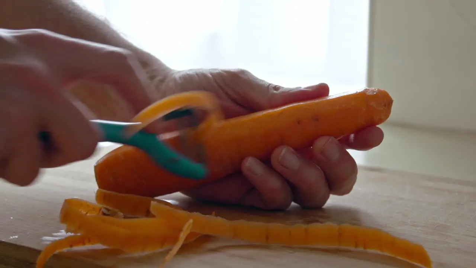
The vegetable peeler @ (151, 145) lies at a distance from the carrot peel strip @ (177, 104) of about 2.8cm.
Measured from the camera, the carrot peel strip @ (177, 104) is 45.8cm away.
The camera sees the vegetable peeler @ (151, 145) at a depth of 45.7cm.
